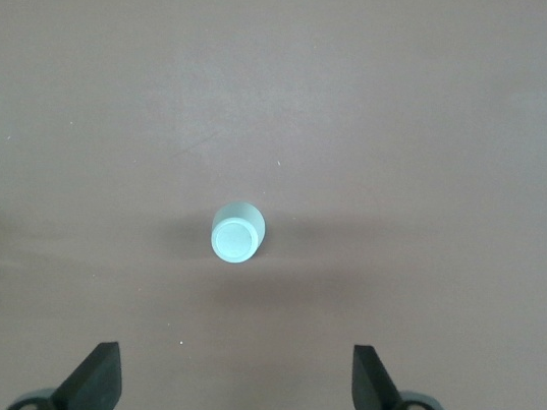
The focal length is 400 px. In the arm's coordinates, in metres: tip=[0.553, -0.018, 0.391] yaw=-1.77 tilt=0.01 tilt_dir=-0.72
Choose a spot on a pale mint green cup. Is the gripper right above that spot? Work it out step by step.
Pale mint green cup: at (236, 232)
Spot straight below the gripper: (254, 232)
Offset right in the image ≈ -0.022 m
Offset up in the image ≈ 0.002 m
Image right, in the arm's axes = (cos(yaw), sin(yaw)) = (cos(-1.77), sin(-1.77)) = (-0.198, -0.980)
Image up, in the arm's axes = (-sin(yaw), cos(yaw)) = (0.980, -0.198)
Move = offset right × image right + offset up × image up = -0.022 × (-0.198, -0.980) + 0.002 × (0.980, -0.198) = (0.006, 0.021) m
New position = tip + move = (0.553, -0.018) + (0.006, 0.021) = (0.559, 0.003) m
Distance to move = √(0.006² + 0.021²) = 0.022 m
Lined up (within 0.02 m)? 0.022 ≥ 0.02, so no
